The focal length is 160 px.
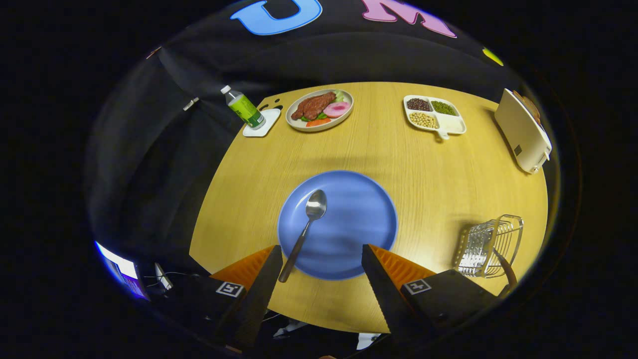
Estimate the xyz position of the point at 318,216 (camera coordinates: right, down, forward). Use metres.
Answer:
(-0.008, 0.062, 0.289)

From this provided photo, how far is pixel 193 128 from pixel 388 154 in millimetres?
936

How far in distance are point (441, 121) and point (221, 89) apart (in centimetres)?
96.2

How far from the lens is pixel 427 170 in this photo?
0.878ft

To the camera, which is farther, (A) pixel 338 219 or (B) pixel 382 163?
(B) pixel 382 163

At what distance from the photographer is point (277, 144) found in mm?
439

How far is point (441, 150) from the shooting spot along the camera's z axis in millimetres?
273

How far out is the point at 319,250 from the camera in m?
0.26

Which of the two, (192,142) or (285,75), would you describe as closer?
(285,75)

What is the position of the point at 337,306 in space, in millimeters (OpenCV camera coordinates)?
(25, 241, 207)

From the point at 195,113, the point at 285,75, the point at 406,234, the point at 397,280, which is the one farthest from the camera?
the point at 195,113

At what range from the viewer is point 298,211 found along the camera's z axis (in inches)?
12.08

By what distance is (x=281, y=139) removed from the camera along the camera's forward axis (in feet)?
1.46

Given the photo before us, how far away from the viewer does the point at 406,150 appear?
303 millimetres

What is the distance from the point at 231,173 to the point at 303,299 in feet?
1.45

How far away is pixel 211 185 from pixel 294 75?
1.965 feet

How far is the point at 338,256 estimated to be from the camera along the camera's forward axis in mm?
249

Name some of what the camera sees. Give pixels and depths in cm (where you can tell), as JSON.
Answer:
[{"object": "green bottle", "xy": [243, 107], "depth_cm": 42.0}, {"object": "blue plate", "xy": [359, 219], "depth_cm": 26.8}, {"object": "wire cutlery holder", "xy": [488, 244]}, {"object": "cream toaster", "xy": [523, 132]}, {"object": "metal spoon", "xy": [304, 229], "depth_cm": 27.8}]
